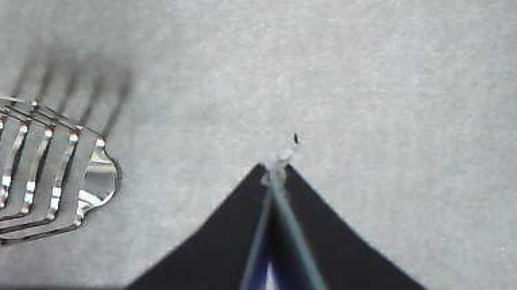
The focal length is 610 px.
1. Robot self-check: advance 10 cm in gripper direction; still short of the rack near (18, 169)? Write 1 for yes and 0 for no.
1
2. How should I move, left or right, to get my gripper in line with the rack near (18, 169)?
Left.
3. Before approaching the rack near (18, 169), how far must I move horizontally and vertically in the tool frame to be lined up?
16.2 cm left / 12.6 cm down.
